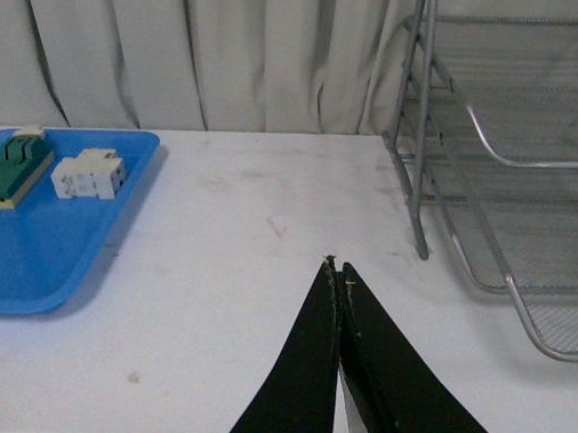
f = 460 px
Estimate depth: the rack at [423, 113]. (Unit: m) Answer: 0.493
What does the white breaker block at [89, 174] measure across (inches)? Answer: 3.4
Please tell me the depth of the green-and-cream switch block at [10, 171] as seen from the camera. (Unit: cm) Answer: 57.2
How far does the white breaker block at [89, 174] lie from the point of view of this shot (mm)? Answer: 559
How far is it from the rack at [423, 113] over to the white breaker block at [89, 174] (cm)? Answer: 40.1
